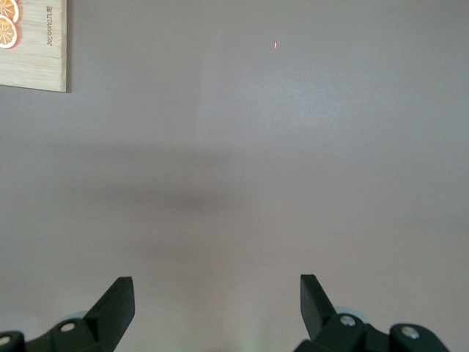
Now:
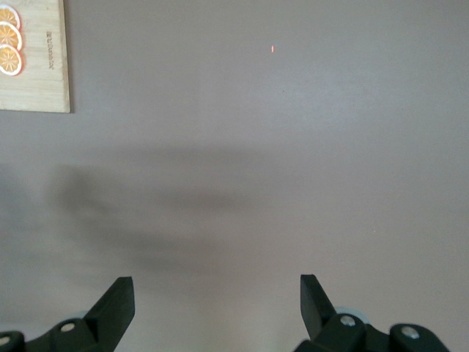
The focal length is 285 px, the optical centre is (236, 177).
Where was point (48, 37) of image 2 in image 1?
[48, 12]
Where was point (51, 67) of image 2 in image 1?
[49, 44]
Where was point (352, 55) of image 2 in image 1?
[349, 57]
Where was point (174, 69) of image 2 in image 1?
[178, 56]
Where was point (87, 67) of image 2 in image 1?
[88, 47]
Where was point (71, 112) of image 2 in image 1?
[67, 92]
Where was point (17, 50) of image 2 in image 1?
[13, 22]
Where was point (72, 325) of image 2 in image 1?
on the gripper
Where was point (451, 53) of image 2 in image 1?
[435, 63]
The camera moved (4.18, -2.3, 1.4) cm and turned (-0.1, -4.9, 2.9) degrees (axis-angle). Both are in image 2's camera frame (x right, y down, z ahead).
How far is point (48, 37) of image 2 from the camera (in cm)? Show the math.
Match in image 1: (48, 12)
Lens distortion: small
With the camera's turn undone = (48, 12) rotated by (0.1, 4.9, -2.9) degrees = (74, 28)
Parallax in x = 74 − 48 = 26 px
Pixels from centre = 74 − 236 = -162 px
Depth = (focal length × move right − pixels from centre × move ahead) / parallax = (285 × 4.18 − (-162) × 1.4) / 26 = (1191.3 − (-226.8)) / 26 = 1418.1 / 26 = 54.5 cm
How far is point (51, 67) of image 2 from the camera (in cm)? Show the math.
Match in image 1: (49, 44)
Lens distortion: small
With the camera's turn undone = (49, 44) rotated by (0.1, 4.9, -2.9) degrees = (76, 59)
Parallax in x = 76 − 51 = 25 px
Pixels from centre = 76 − 236 = -160 px
Depth = (focal length × move right − pixels from centre × move ahead) / parallax = (285 × 4.18 − (-160) × 1.4) / 25 = (1191.3 − (-224)) / 25 = 1415.3 / 25 = 56.6 cm
